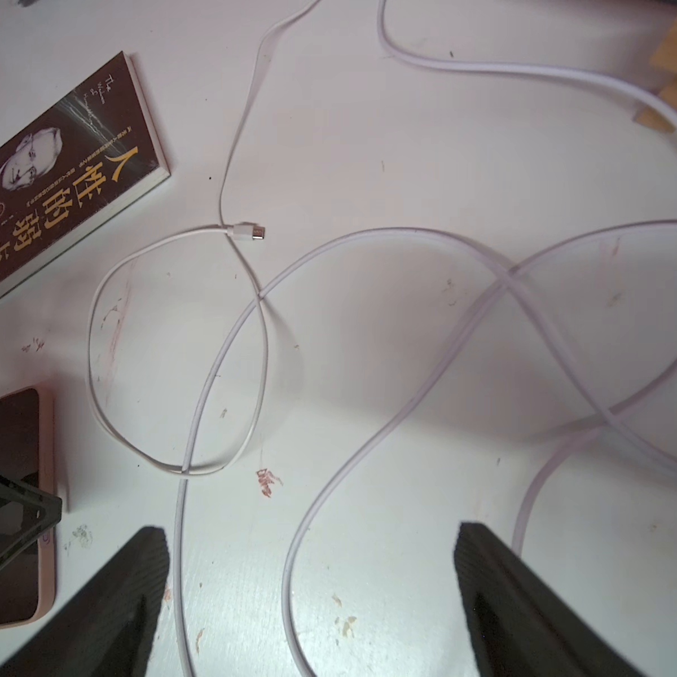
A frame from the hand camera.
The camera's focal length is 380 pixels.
Question: Quick one: fingertip distance to the phone at pixel x=14, y=421? [centimeters]
Answer: approximately 30.0 centimeters

